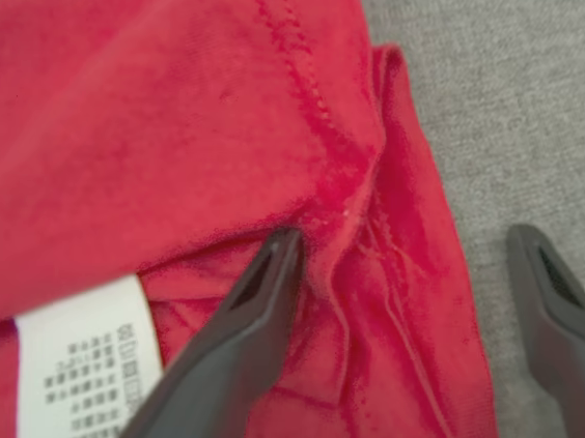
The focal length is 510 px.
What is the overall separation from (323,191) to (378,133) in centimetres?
1.6

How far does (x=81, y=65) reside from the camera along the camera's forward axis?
0.123m

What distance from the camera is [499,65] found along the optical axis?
10.1cm

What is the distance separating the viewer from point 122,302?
0.103 meters

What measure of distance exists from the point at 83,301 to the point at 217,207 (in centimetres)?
3.1

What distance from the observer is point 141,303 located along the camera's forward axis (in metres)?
0.102

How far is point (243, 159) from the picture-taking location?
103 millimetres

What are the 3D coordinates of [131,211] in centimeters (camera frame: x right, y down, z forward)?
(-3.1, -0.1, 10.6)

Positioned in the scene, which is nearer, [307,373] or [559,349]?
[559,349]

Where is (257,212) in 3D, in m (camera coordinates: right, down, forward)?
(-0.006, -0.001, 0.101)

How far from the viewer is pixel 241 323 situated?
84mm

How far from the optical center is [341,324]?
0.093 meters

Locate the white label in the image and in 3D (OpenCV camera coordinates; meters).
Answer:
(80,379), at (-0.037, 0.029, 0.100)

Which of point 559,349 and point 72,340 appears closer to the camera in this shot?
point 559,349

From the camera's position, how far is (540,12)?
0.333 feet

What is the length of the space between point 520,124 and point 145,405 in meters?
0.081

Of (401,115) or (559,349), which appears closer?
(559,349)

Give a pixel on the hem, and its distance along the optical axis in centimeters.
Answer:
(405,237), 9.5 centimeters
